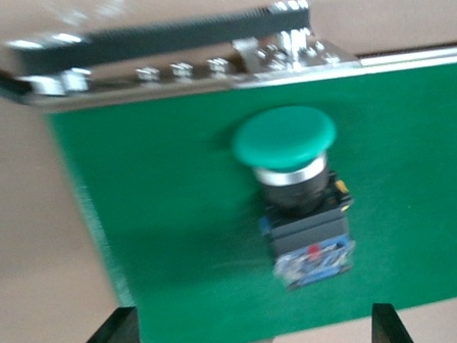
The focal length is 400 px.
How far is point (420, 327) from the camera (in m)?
0.361
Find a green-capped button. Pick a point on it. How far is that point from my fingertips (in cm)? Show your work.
Where the fingertips would meet: pixel (257, 314), depth ≈ 16.4 cm
Green-capped button: pixel (281, 139), depth ≈ 16.0 cm
Ahead = object depth − fingertip depth = 16.0 − 16.4 = -0.4 cm
Right of the fingertips ≈ 1.0 cm
Down from the fingertips ≈ -7.2 cm
Distance = √(ahead² + right² + down²) = √((-0.4)² + 1.0² + (-7.2)²) = 7.3 cm
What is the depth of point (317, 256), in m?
0.185
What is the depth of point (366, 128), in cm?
17.9
